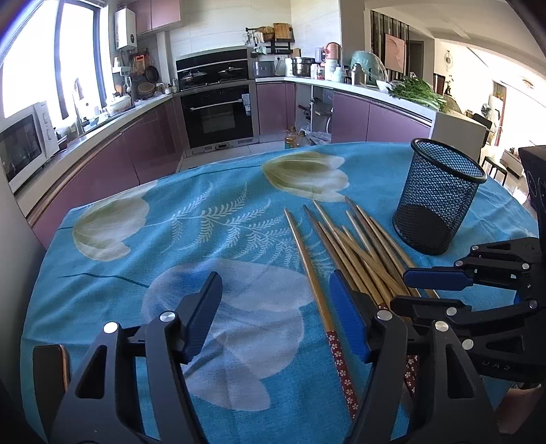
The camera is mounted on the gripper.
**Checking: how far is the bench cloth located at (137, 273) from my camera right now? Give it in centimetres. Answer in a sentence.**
Relative to the camera, the bench cloth located at (137, 273) sits at a depth of 17.3 centimetres.

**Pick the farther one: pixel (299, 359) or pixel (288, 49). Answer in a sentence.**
As for pixel (299, 359) and pixel (288, 49), the farther away is pixel (288, 49).

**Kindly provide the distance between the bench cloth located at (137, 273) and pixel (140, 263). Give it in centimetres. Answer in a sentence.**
The Euclidean distance from the bench cloth located at (137, 273) to pixel (140, 263) measures 1.2 centimetres.

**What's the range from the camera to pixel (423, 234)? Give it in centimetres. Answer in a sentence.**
Pixel (423, 234) sits 17.5 centimetres from the camera.

